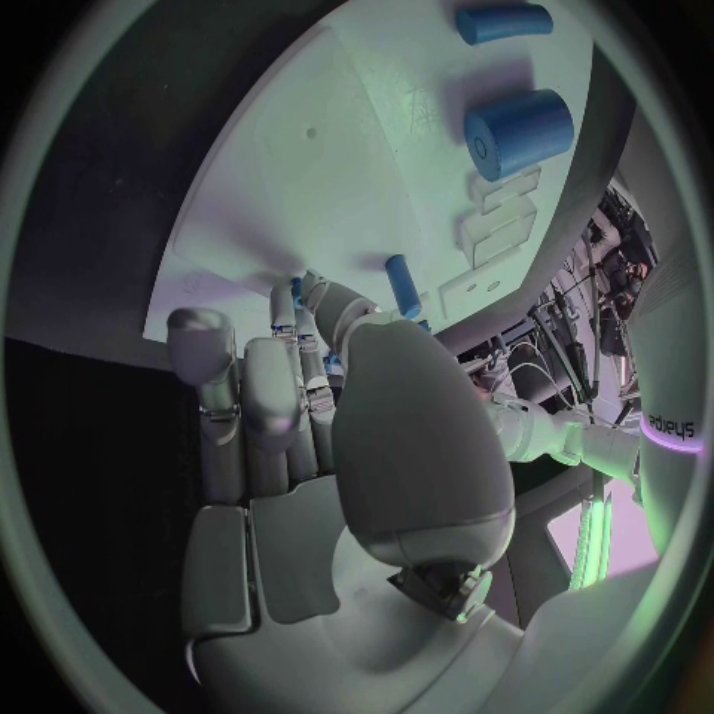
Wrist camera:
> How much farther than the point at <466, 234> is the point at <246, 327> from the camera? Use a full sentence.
From the viewpoint, the point at <246, 327> is farther than the point at <466, 234> by approximately 3.6 cm.
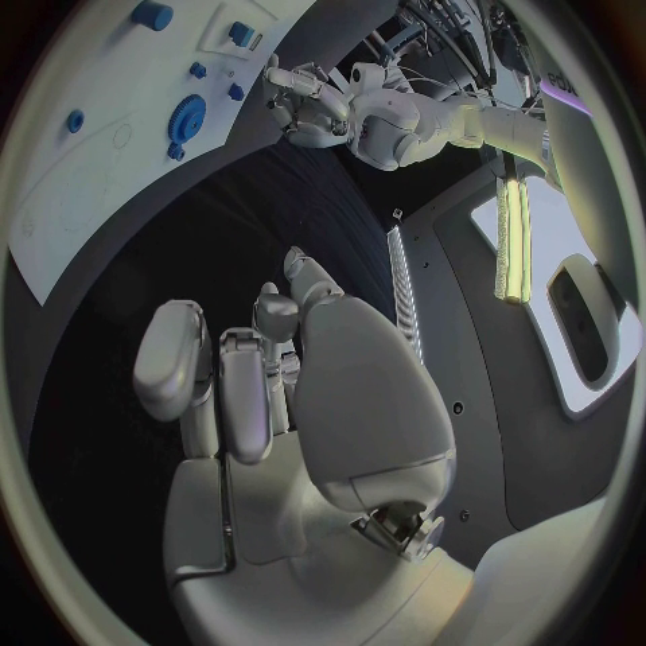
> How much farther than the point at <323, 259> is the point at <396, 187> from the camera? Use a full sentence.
From the viewpoint, the point at <396, 187> is farther than the point at <323, 259> by approximately 115.3 cm.
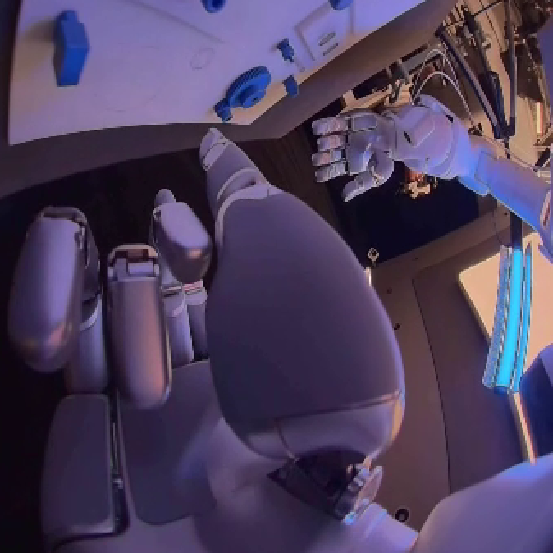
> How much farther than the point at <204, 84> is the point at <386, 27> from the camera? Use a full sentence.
From the viewpoint, the point at <386, 27> is farther than the point at <204, 84> by approximately 7.9 cm.
